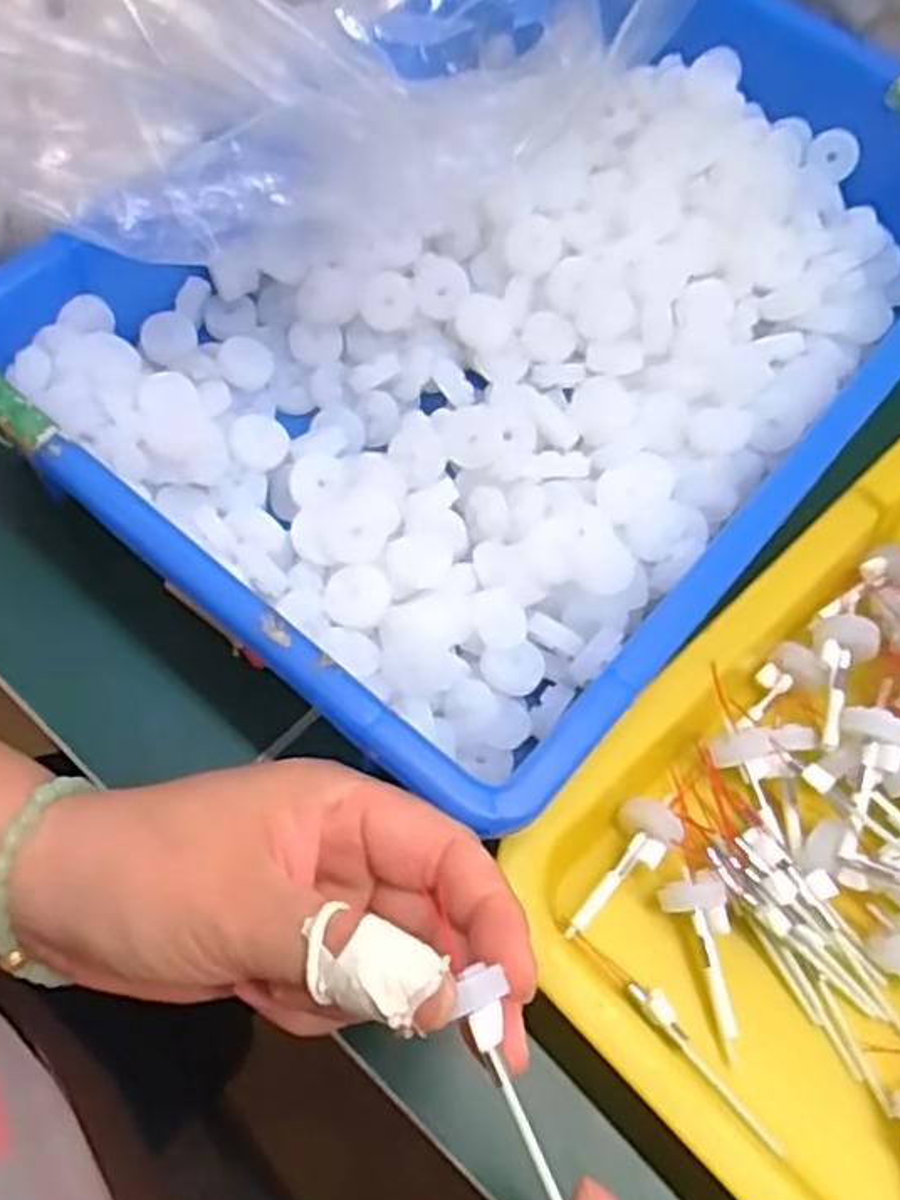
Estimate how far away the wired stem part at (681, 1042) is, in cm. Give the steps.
Opposite edges: (637, 983), (772, 1156)
Real size ≈ 6.5 cm
Size in the image = √((772 − 637)² + (1156 − 983)²) = 219 px
Focal length ≈ 950 px
Depth = focal length × real size / size in the image = 950 × 6.5 / 219 = 28.2 cm
